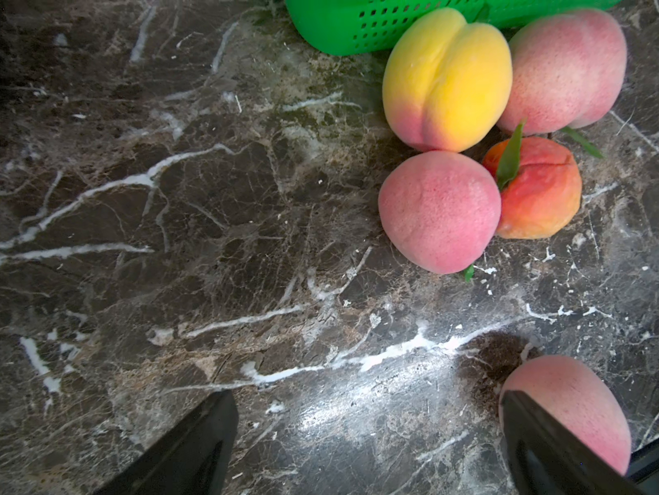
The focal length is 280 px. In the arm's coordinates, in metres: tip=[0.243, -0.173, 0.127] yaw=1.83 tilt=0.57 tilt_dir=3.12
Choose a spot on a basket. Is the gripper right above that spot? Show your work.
Basket: pixel (344, 26)
Spot straight below the gripper: (340, 329)
Offset right in the image ≈ -0.002 m
Offset up in the image ≈ 0.188 m
Image right, in the arm's axes = (cos(yaw), sin(yaw)) = (cos(1.83), sin(1.83)) = (-0.256, 0.967)
Image up, in the arm's axes = (-sin(yaw), cos(yaw)) = (-0.967, -0.256)
Move = offset right × image right + offset up × image up = -0.002 × (-0.256, 0.967) + 0.188 × (-0.967, -0.256) = (-0.181, -0.050) m
New position = tip + move = (0.243, -0.173) + (-0.181, -0.050) = (0.062, -0.223) m
Distance to move = √((-0.181)² + (-0.050)²) = 0.188 m
Lined up (within 0.02 m)? 0.188 ≥ 0.02, so no
